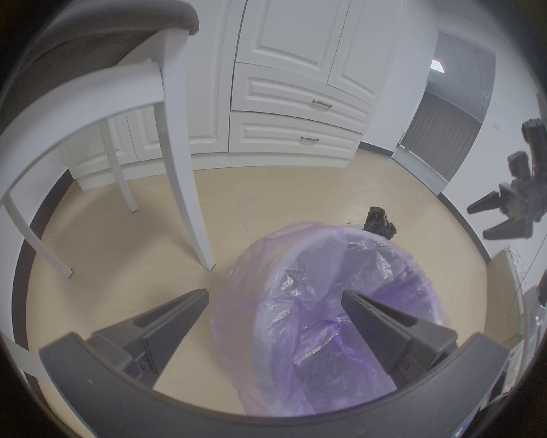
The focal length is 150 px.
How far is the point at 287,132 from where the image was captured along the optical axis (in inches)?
24.76

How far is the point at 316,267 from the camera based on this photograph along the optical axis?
0.513 ft

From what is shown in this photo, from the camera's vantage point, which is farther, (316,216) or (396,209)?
(396,209)

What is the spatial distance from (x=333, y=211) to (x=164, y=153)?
58.8 centimetres

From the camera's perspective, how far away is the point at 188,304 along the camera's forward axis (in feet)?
0.222

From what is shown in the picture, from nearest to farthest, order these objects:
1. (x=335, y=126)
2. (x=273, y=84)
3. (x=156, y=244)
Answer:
(x=156, y=244) < (x=273, y=84) < (x=335, y=126)

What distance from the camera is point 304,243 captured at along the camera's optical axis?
145mm

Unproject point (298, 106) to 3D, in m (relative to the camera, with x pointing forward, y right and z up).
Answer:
(0.537, 0.111, 0.491)

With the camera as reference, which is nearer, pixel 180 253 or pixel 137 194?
pixel 180 253

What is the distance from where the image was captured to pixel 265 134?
0.607 meters

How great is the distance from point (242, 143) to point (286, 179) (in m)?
0.261

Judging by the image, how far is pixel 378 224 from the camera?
0.365 meters

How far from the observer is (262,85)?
434mm

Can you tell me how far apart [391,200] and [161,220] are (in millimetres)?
1212

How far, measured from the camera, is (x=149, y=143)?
1.429ft

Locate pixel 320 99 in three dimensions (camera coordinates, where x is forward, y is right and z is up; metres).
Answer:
(0.532, 0.215, 0.542)

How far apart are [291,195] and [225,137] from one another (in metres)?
0.372

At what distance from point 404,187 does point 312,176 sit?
3.423ft

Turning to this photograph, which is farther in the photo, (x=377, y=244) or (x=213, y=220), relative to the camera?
(x=213, y=220)

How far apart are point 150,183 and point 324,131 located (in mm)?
866

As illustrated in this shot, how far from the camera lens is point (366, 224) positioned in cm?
40.0

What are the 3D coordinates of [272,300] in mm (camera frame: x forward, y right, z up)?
(107, 0, -63)

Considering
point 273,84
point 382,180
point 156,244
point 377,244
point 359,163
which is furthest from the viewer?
point 359,163
